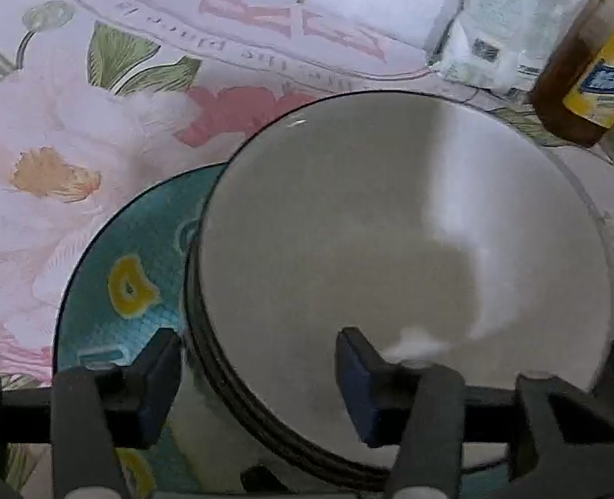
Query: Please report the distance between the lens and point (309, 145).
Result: About 17.5 cm.
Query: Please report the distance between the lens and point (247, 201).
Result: About 16.0 cm.
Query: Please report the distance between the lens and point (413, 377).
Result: About 10.3 cm.
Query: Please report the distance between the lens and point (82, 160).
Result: About 27.5 cm.
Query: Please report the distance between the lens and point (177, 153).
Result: About 30.2 cm.
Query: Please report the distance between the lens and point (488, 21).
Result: About 41.9 cm.
